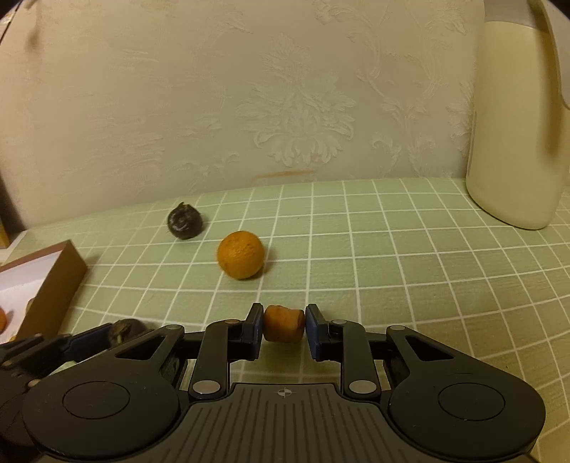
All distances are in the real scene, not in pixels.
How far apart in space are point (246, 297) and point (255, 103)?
0.24m

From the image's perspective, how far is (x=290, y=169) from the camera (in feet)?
1.16

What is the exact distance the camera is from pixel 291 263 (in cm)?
22.7

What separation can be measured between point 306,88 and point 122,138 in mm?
286

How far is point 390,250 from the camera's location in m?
0.22

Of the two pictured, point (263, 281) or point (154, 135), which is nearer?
point (263, 281)

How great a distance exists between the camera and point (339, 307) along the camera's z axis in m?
0.18

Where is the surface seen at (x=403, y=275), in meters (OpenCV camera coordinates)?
(0.094, 0.024, 0.196)

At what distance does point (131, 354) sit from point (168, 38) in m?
0.36

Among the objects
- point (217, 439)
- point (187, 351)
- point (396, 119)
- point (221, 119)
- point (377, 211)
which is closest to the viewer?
point (217, 439)

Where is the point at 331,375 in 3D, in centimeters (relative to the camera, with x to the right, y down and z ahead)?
(2.8, 7.8, 14.6)

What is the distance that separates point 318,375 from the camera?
14.7 cm

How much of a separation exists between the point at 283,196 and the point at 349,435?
0.29 m

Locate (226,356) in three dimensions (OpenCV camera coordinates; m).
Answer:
(-0.017, 0.032, 0.072)

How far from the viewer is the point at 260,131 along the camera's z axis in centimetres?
32.2

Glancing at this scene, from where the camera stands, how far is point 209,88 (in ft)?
0.94

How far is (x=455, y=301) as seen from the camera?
0.546 feet

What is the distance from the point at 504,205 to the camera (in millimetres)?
210

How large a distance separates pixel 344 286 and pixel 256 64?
269 mm

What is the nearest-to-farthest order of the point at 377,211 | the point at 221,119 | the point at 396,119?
the point at 377,211 < the point at 396,119 < the point at 221,119

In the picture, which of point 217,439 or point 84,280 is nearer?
point 217,439

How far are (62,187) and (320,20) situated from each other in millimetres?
547

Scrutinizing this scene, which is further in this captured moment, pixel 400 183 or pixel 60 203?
pixel 60 203
